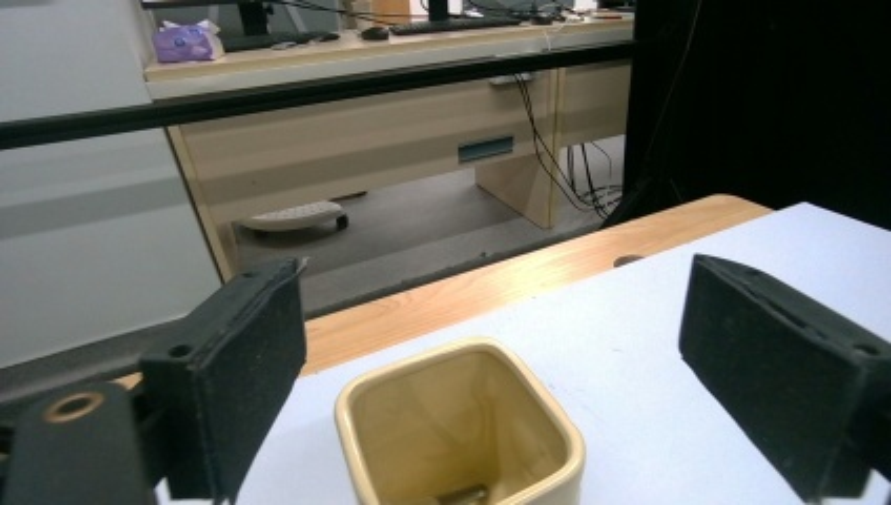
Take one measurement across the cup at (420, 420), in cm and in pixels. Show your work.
Real size ~ 9.0 cm
Edge pixels: (337, 420), (570, 420)
Size in the image = 570 - 337 = 233 px
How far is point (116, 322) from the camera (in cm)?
127.4
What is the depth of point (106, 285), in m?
1.21
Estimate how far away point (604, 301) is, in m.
0.41
